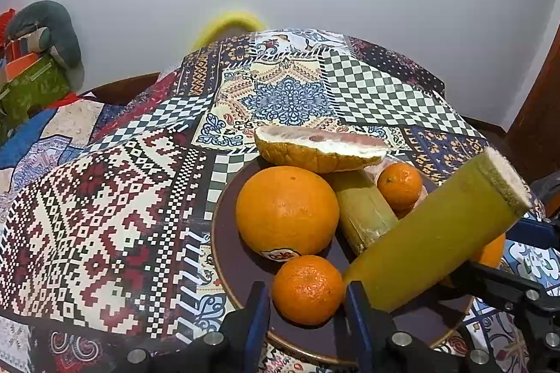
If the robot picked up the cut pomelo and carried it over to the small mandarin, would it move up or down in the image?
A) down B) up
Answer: A)
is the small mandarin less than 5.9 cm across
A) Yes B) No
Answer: A)
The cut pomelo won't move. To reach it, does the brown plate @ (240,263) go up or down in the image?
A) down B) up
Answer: B)
